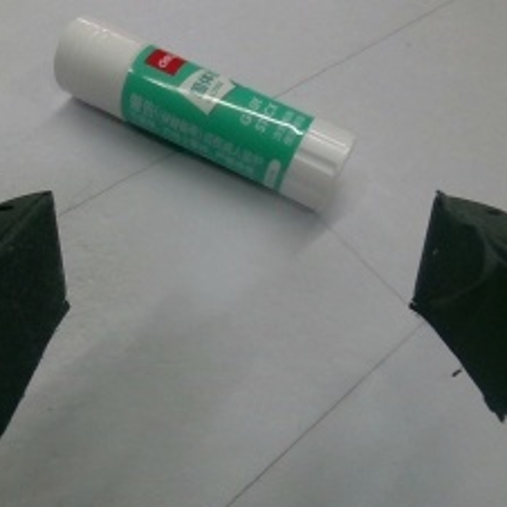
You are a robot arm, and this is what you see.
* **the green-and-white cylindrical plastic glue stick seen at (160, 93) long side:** 9.4 cm
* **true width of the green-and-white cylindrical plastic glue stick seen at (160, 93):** 2.5 cm
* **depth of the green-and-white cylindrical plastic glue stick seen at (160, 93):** 14.6 cm
